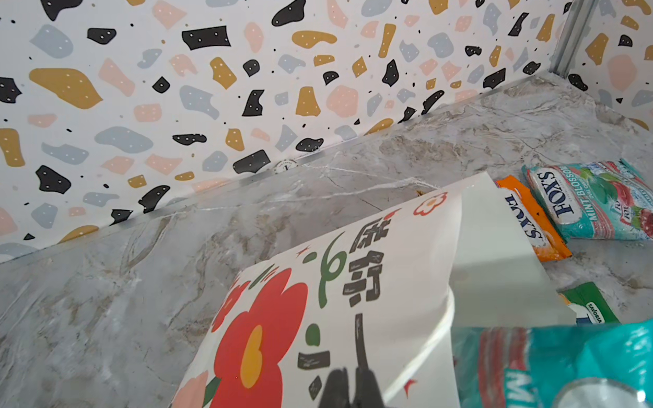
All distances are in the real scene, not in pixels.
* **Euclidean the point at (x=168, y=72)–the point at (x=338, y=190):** 26cm
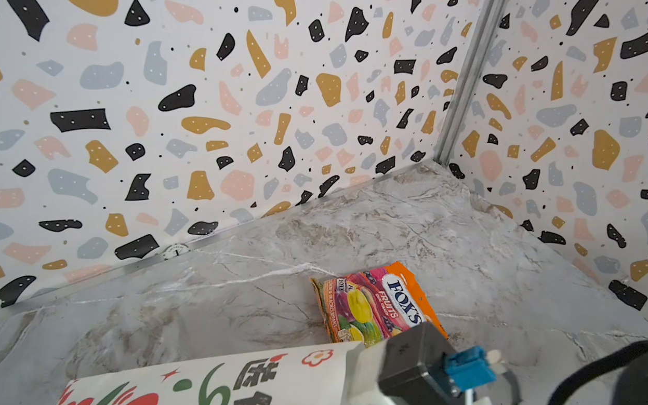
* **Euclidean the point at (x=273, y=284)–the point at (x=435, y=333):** 38cm
